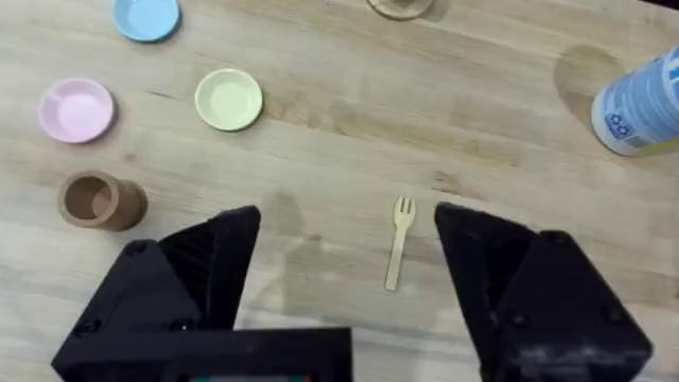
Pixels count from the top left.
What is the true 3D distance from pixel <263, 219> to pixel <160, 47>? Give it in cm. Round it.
Around 25 cm.
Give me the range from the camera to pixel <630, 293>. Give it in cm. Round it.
Around 50 cm.
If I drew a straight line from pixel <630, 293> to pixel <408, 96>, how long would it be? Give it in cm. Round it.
Around 38 cm.
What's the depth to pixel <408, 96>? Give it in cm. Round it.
Around 51 cm.
